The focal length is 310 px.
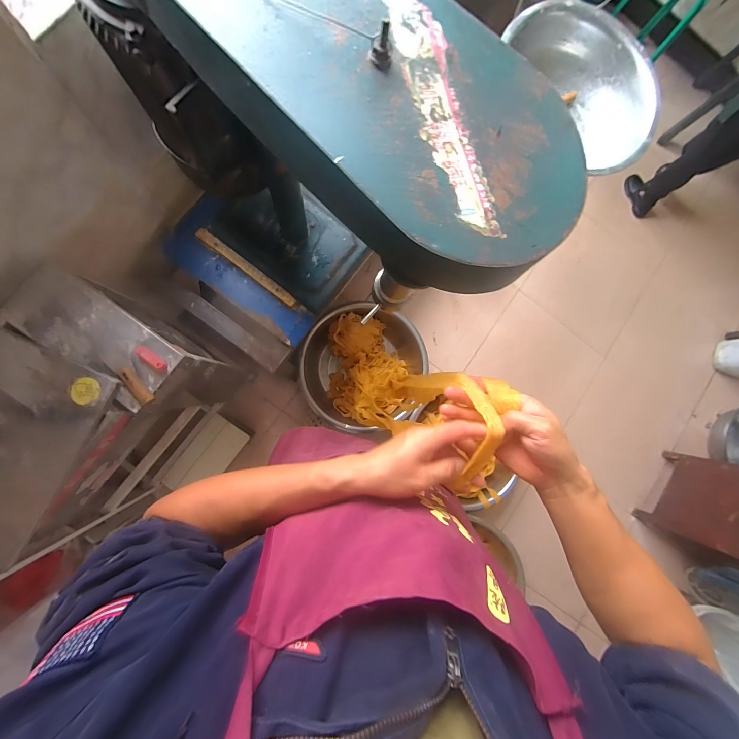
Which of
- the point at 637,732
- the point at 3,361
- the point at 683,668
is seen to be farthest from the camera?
the point at 3,361

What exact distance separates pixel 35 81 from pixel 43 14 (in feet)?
0.304

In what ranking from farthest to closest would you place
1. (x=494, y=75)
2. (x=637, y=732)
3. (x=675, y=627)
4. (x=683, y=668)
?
1. (x=494, y=75)
2. (x=675, y=627)
3. (x=683, y=668)
4. (x=637, y=732)

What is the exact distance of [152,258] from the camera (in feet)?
3.162

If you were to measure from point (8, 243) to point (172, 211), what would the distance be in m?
0.384

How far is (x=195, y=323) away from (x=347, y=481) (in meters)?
1.096

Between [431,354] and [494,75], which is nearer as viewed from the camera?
[494,75]

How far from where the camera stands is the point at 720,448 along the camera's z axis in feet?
5.507

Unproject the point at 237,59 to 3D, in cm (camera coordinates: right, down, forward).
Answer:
(-12.7, -29.9, 30.4)

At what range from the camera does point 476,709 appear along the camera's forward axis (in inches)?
7.05

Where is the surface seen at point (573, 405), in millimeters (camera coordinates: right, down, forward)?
(1091, 194, 1686)

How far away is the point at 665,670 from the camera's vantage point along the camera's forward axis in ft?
0.916

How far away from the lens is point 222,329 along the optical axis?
947 millimetres

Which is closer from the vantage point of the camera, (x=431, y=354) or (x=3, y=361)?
(x=3, y=361)

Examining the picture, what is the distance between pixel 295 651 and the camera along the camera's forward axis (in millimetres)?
195

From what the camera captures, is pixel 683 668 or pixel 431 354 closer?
pixel 683 668

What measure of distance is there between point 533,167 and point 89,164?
34.96 inches

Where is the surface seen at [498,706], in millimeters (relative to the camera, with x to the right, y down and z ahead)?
(78, 204, 191)

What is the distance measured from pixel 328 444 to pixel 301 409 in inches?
31.02

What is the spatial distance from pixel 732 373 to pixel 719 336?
0.219m

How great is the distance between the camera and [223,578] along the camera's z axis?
23.8cm

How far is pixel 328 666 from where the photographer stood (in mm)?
188

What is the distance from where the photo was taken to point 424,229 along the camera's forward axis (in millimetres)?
317
